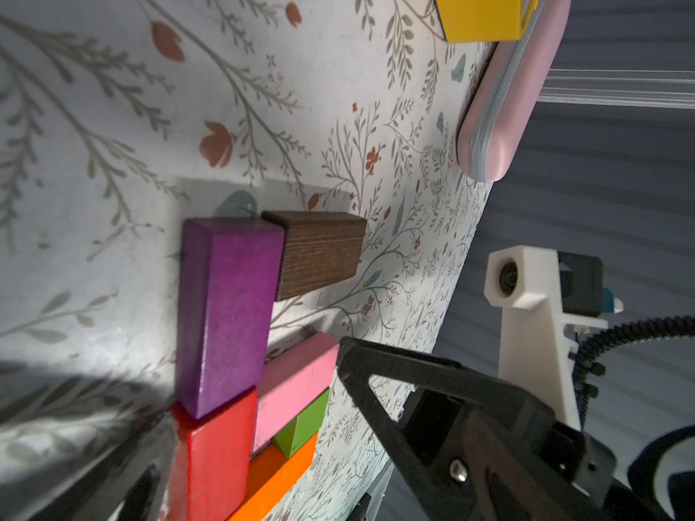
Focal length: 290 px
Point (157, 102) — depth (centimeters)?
6.5
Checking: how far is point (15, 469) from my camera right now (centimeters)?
6.2
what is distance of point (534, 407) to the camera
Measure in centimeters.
11.8
